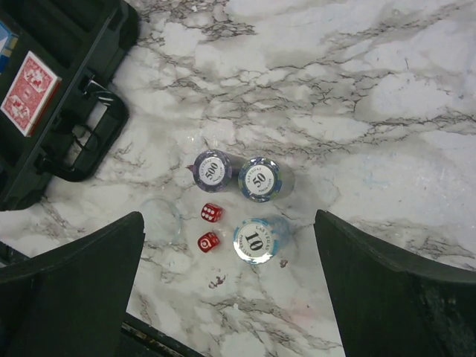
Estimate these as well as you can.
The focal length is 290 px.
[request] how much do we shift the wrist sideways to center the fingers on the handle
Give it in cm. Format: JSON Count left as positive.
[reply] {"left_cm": 16.4}
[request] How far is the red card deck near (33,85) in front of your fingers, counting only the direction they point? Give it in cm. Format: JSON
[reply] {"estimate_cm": 24.8}
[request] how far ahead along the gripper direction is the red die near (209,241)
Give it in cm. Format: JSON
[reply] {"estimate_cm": 7.6}
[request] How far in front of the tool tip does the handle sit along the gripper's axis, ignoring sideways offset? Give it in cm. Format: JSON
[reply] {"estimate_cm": 21.2}
